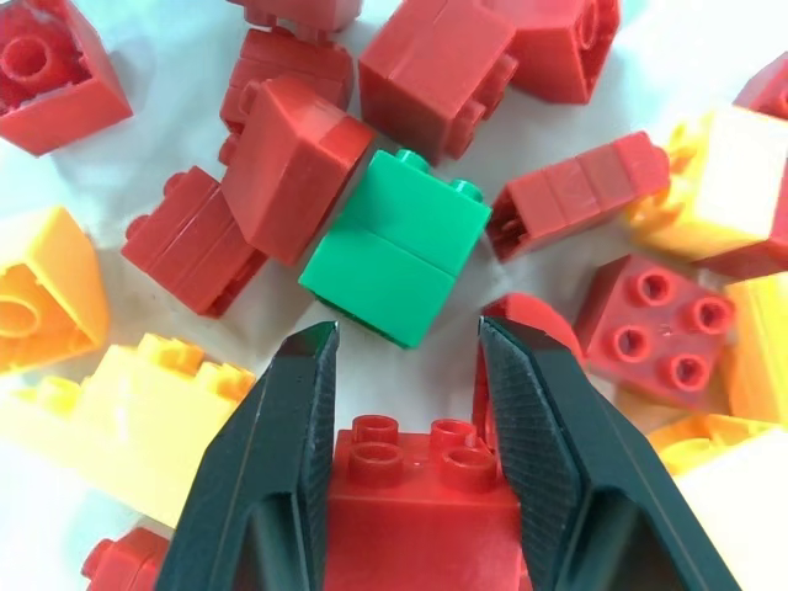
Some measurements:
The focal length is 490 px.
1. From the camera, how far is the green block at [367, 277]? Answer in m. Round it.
Roughly 0.11 m.
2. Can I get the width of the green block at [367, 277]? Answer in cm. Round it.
Roughly 2 cm.
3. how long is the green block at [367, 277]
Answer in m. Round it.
Roughly 0.03 m.
